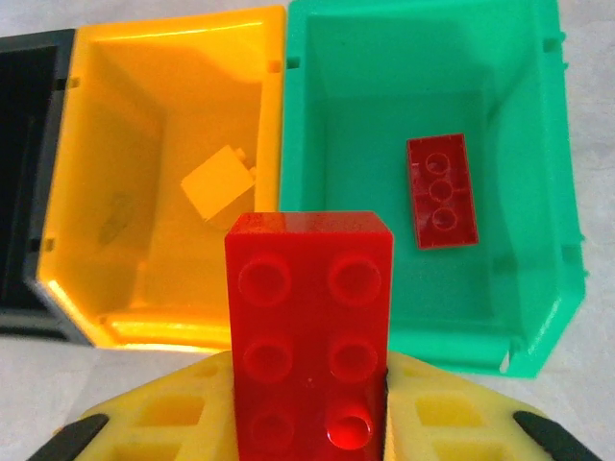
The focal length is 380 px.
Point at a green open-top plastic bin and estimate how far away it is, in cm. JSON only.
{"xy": [387, 72], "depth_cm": 21.9}
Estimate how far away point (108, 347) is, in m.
0.221
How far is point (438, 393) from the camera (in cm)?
7.0
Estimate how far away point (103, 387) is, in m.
0.256
